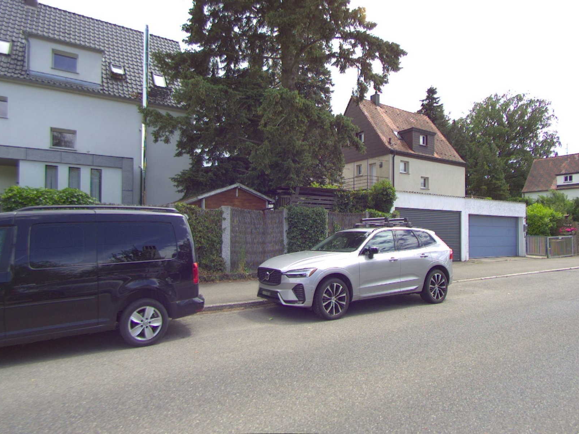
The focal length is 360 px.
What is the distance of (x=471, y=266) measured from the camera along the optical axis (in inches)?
554

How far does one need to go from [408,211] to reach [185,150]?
32.7 feet

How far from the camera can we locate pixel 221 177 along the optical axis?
16720mm

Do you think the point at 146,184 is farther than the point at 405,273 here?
Yes

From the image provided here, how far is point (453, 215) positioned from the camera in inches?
680

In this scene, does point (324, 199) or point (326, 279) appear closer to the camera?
point (326, 279)

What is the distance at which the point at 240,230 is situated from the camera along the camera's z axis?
416 inches

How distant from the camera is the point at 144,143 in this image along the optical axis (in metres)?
16.4

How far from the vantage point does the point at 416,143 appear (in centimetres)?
2731

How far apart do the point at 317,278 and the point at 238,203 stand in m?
6.88

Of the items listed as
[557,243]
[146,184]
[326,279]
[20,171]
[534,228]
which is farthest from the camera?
[534,228]

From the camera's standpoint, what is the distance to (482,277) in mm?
11624

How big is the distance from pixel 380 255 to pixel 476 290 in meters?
3.70

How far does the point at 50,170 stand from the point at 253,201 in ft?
25.0

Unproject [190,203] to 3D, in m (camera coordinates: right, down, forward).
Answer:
(-2.72, -0.36, 9.73)

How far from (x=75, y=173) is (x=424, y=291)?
12.9 metres

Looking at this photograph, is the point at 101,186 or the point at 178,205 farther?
the point at 101,186

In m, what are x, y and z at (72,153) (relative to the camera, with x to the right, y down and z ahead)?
(-8.10, -2.28, 13.14)

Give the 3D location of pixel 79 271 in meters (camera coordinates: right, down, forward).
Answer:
(-2.64, 0.65, 4.43)

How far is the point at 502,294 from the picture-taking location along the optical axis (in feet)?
27.3

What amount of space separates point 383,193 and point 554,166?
4900cm

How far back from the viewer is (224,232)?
1027cm

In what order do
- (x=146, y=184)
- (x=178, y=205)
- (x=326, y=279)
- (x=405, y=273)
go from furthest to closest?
(x=146, y=184) → (x=178, y=205) → (x=405, y=273) → (x=326, y=279)
